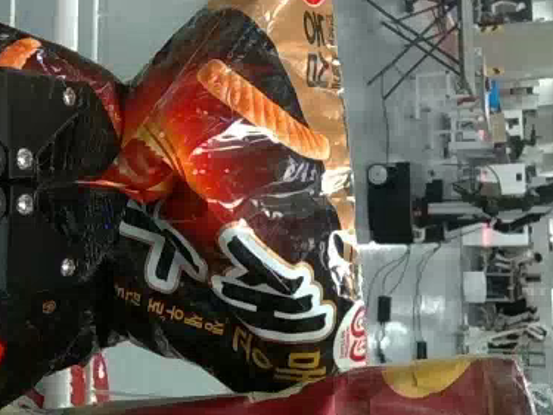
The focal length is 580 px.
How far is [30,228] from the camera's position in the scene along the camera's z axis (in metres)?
0.133

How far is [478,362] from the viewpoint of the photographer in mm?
198

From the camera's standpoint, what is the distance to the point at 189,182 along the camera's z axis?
17.1cm

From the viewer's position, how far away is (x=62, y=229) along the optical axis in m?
0.148

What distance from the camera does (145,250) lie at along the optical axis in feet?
0.634

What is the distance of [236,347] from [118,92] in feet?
0.301

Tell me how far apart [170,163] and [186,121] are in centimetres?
1.3

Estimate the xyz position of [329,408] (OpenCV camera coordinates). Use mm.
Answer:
(17, 63, 186)

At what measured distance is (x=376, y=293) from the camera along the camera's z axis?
4.187 metres

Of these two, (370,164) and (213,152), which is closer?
(213,152)

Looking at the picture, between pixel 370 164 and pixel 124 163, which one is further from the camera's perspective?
pixel 370 164

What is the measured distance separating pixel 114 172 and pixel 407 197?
3854mm

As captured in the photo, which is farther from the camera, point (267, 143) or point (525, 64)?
point (525, 64)

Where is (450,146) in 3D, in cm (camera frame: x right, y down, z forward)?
(171.5, -59.8, 560.3)

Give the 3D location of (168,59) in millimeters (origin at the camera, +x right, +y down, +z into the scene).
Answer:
(-34, -47, 186)

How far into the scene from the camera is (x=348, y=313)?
197 mm

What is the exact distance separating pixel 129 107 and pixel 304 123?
0.182 ft

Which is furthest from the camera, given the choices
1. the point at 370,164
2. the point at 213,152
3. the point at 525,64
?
the point at 525,64

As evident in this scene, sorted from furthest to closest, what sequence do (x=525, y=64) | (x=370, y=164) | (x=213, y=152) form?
(x=525, y=64) > (x=370, y=164) > (x=213, y=152)

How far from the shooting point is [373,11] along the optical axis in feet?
14.083

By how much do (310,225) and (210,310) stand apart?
4.3 centimetres

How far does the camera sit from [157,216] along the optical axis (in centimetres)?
18.2
